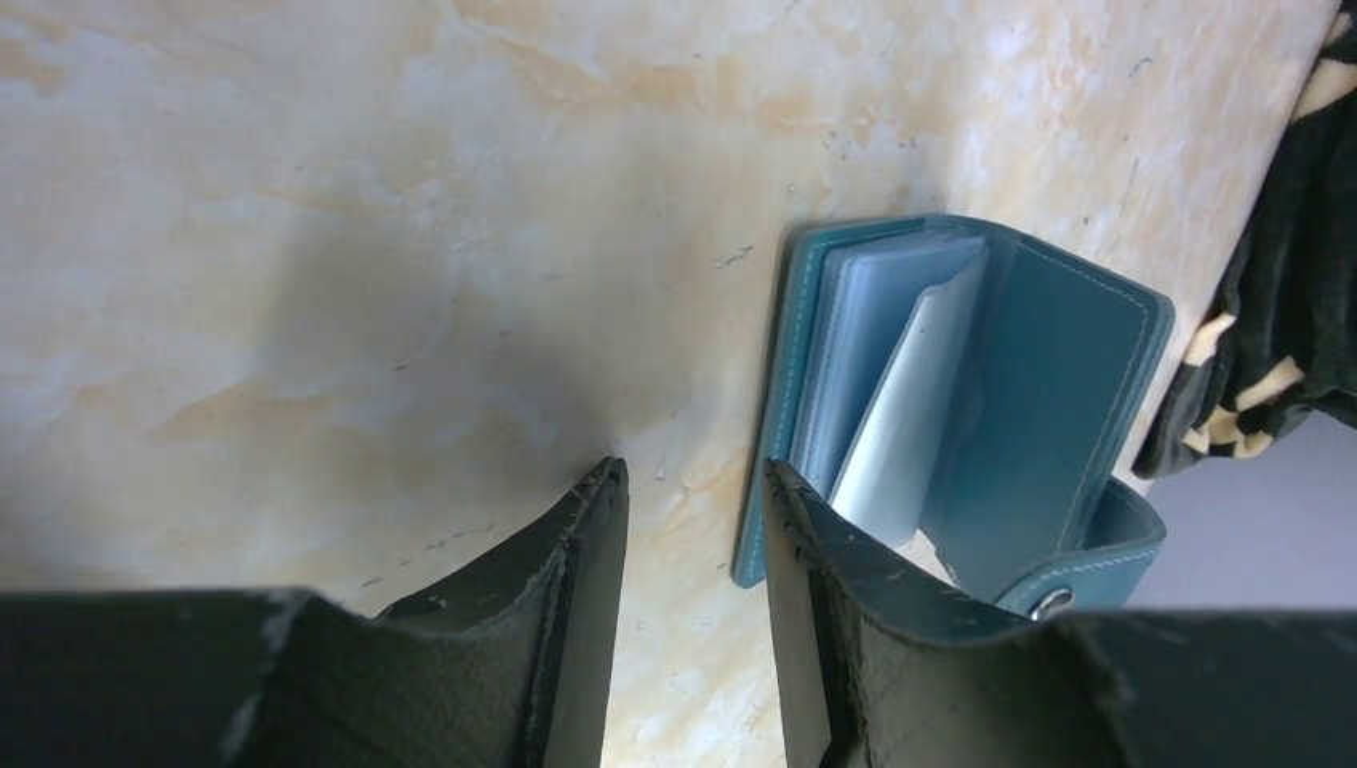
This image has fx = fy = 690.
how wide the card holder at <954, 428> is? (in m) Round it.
Just about 0.08 m.

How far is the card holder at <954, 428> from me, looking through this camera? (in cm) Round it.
The depth is 20 cm.

